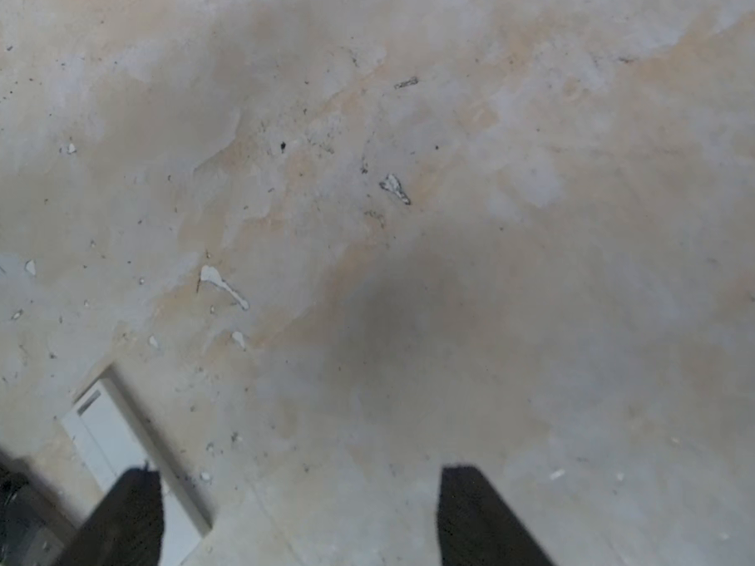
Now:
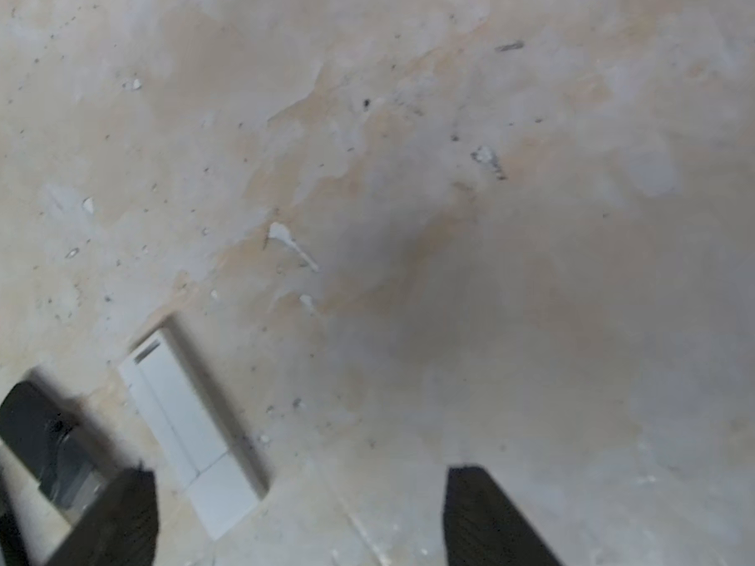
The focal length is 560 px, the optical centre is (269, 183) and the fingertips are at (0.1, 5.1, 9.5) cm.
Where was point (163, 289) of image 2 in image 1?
[104, 341]
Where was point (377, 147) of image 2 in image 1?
[295, 185]
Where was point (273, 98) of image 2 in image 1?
[198, 149]
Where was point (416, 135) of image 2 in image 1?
[330, 171]
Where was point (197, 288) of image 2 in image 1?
[136, 336]
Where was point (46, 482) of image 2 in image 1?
out of view
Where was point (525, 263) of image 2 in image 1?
[434, 279]
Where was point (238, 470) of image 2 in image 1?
[181, 509]
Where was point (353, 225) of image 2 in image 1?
[278, 261]
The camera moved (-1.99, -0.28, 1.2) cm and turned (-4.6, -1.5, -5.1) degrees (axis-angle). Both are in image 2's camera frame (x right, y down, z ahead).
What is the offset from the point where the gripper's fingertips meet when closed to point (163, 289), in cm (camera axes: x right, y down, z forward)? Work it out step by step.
In image 1: (104, 341)
Lens distortion: small
With the camera's turn undone = (104, 341) rotated by (4.6, 1.5, 5.1) degrees = (112, 278)
Parallax in x = 112 - 163 = -51 px
Pixels from centre = 112 - 269 = -157 px
Depth = (focal length · move right - pixels from centre · move ahead) / parallax = (560 · (-1.99) - (-157) · 1.2) / (-51) = (-1114.4 - (-188.4)) / (-51) = -926 / (-51) = 18.2 cm
Right of the camera ≈ -3.4 cm
Down from the camera ≈ 3.2 cm
From the fingertips = (right, down, depth) - fingertips = (-3.4, 3.2, 18.2) - (0.1, 5.1, 9.5) = (-3.5, -1.9, 8.7) cm
Between the fingers? no
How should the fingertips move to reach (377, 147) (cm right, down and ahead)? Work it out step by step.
In image 1: (295, 185)
Lens distortion: small
With the camera's turn undone = (295, 185) rotated by (4.6, 1.5, 5.1) degrees = (312, 143)
Parallax in x = 312 - 377 = -65 px
Pixels from centre = 312 - 269 = 43 px
Depth = (focal length · move right - pixels from centre · move ahead) / parallax = (560 · (-1.99) - 43 · 1.2) / (-65) = (-1114.4 - 51.6) / (-65) = -1166 / (-65) = 17.9 cm
Right of the camera = (x - centre x) · depth / focal length = (377 - 269) · 17.9 / 560 = 3.5 cm
Down from the camera = (y - centre y) · depth / focal length = (147 - 183) · 17.9 / 560 = -1.2 cm
From the fingertips = (right, down, depth) - fingertips = (3.5, -1.2, 17.9) - (0.1, 5.1, 9.5) = (3.4, -6.3, 8.4) cm
Between the fingers? no
